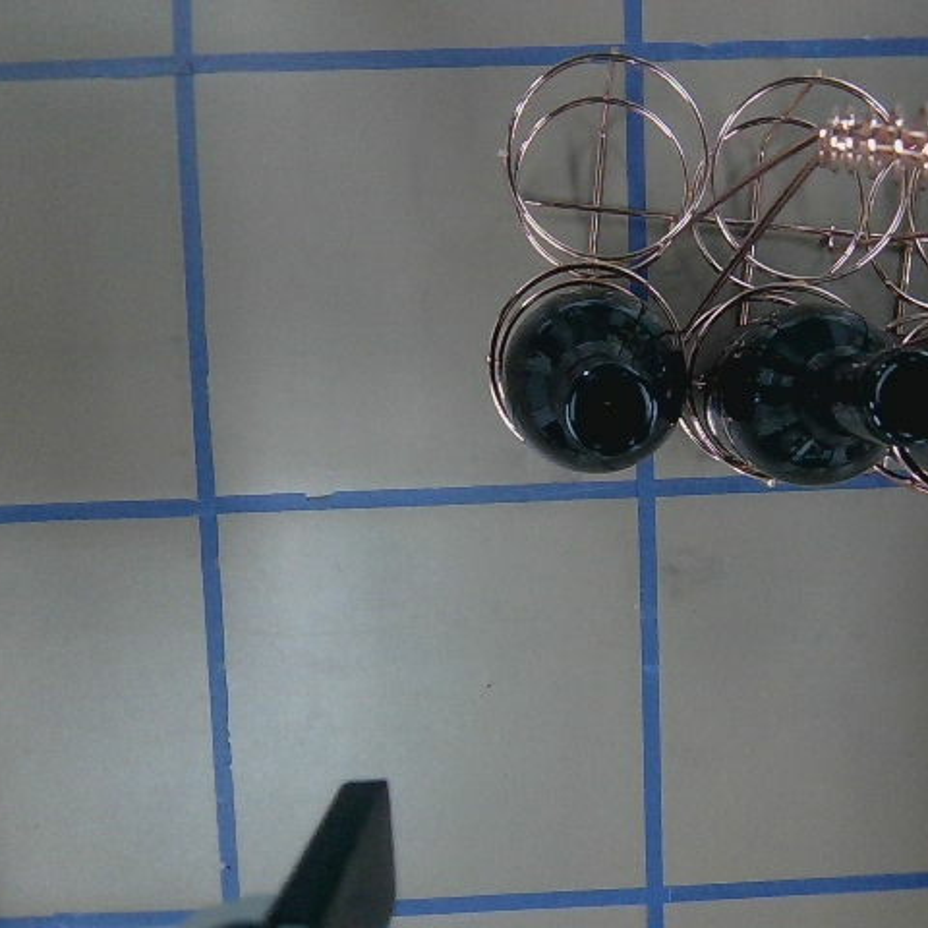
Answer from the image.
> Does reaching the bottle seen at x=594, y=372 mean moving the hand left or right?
left
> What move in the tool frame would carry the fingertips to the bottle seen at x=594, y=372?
left 12 mm, up 76 mm, forward 89 mm
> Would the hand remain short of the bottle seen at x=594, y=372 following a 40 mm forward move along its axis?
yes
